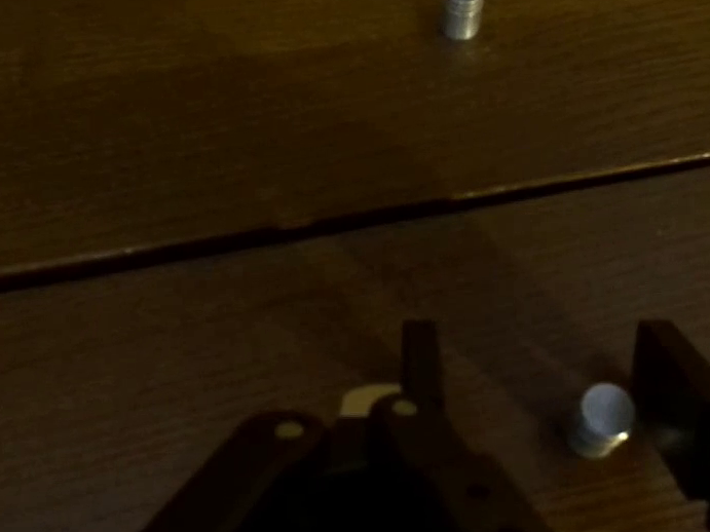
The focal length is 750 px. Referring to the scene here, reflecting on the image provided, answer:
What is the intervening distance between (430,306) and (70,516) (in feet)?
0.287

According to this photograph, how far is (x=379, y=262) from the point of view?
0.180 metres

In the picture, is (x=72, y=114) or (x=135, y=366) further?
(x=72, y=114)

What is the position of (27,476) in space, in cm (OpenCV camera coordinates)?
(-6.8, 4.4, 16.1)

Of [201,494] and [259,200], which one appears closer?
[201,494]

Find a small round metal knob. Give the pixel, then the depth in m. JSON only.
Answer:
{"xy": [601, 420], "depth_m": 0.147}

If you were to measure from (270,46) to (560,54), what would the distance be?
0.080 meters

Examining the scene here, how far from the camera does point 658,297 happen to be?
174 mm

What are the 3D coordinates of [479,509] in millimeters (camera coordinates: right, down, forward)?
(15, 30, 91)

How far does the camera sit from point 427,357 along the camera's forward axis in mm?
146

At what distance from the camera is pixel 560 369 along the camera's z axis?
0.166 m

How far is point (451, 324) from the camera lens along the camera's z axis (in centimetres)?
17.2

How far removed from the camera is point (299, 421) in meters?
0.120

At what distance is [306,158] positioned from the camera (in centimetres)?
19.4

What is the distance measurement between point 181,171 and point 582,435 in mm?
115

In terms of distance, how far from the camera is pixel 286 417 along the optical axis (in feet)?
0.393

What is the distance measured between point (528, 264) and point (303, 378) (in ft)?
0.195

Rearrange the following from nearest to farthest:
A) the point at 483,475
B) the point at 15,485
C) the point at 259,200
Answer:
the point at 483,475 < the point at 15,485 < the point at 259,200
